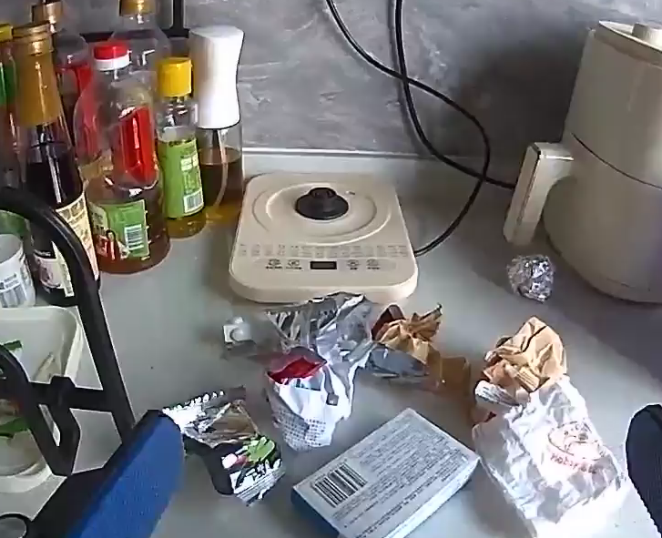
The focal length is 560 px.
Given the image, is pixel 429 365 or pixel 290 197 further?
pixel 290 197

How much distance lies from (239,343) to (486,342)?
207 millimetres

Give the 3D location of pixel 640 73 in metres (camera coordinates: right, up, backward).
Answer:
(0.263, 0.171, -0.410)

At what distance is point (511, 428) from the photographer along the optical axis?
0.33 meters

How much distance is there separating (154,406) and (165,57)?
32.9 centimetres

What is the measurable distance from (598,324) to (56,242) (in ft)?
1.50

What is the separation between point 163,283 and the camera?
51.7cm

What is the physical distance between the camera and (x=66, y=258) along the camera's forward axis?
249mm

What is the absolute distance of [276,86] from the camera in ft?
2.01

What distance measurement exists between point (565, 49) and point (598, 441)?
0.47 meters

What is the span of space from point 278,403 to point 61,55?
383 mm

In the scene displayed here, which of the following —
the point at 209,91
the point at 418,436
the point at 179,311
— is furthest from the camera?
the point at 209,91

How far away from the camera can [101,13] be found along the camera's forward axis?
549mm

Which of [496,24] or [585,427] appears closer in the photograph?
[585,427]

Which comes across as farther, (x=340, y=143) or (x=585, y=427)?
(x=340, y=143)

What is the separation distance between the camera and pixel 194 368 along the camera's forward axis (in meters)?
0.43

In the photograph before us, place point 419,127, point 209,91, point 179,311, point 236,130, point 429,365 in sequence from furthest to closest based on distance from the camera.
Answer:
point 419,127 > point 236,130 > point 209,91 > point 179,311 > point 429,365

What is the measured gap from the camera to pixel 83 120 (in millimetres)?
448

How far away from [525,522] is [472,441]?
83mm

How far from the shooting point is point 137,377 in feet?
1.36

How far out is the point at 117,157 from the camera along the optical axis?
46.9cm

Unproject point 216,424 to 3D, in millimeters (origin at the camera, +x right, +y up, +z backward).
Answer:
(-75, -99, -344)

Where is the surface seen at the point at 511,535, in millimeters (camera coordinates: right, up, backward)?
(109, -169, -311)
